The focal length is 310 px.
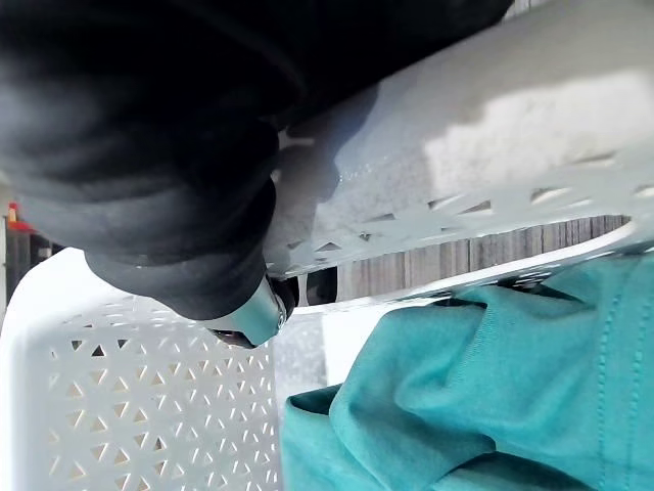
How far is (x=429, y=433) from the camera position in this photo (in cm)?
12.6

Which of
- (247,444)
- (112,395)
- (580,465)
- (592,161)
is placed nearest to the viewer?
(592,161)

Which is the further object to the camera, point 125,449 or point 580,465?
point 125,449

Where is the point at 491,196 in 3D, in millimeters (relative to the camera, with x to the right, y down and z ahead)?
(36, -13, 65)

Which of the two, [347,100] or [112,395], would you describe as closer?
[347,100]

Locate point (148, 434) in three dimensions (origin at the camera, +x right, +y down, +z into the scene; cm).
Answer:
(-9.5, 9.8, 17.1)

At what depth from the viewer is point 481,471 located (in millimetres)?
120

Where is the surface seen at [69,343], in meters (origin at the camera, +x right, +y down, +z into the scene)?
(-0.119, 0.041, 0.147)

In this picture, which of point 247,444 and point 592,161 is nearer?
point 592,161

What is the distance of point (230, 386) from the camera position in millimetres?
217

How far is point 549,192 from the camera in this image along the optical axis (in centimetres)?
6.4

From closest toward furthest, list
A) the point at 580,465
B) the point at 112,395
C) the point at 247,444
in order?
1. the point at 580,465
2. the point at 112,395
3. the point at 247,444

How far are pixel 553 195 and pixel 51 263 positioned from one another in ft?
0.54

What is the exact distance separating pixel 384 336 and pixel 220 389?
131 millimetres

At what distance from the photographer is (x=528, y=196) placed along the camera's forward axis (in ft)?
0.21

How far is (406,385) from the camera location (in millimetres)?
135

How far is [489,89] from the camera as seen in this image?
53 millimetres

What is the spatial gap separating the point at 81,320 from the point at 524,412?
0.18m

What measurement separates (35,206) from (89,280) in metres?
0.07

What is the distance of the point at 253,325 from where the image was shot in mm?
87

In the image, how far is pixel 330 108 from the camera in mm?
62

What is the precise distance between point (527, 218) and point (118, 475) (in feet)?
0.71

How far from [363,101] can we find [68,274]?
0.12 m
